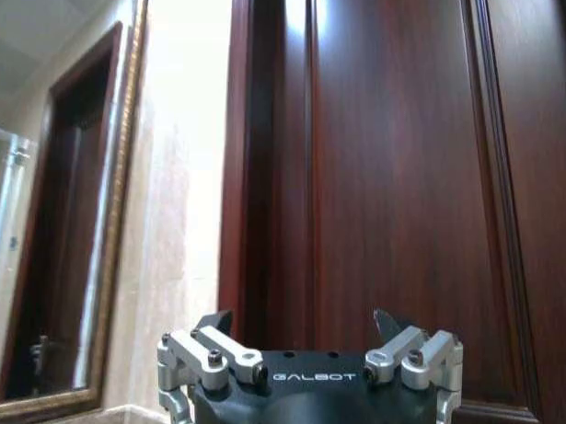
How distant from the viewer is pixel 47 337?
143.9cm

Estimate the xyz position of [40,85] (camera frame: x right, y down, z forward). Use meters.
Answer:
(-1.449, -0.567, 1.815)

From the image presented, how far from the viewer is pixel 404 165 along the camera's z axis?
637 millimetres

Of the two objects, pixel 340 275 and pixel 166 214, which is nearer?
pixel 340 275

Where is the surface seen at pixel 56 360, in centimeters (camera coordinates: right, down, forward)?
(-102.7, 50.8, 136.1)

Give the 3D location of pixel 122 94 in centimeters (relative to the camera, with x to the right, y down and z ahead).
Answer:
(-51.5, -28.4, 97.3)

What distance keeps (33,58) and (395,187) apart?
2.198 metres

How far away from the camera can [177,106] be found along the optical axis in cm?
101.9

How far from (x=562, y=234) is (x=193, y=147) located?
87.7 cm

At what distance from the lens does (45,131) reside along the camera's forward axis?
1.625m

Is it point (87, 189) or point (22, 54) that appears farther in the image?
point (22, 54)

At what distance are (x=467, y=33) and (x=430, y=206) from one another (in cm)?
27.5

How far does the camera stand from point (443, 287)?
22.02 inches

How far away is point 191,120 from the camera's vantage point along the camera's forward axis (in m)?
0.959

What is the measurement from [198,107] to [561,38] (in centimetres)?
86.6

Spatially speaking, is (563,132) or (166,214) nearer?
(563,132)

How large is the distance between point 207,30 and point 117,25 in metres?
0.656

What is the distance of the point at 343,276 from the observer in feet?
2.226

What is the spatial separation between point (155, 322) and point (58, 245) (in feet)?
3.310

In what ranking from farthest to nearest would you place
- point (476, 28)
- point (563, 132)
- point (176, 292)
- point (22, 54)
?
point (22, 54)
point (176, 292)
point (476, 28)
point (563, 132)

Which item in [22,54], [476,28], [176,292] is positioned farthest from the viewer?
[22,54]

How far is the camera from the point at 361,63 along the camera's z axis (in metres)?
0.739

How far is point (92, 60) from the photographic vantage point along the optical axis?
1437mm
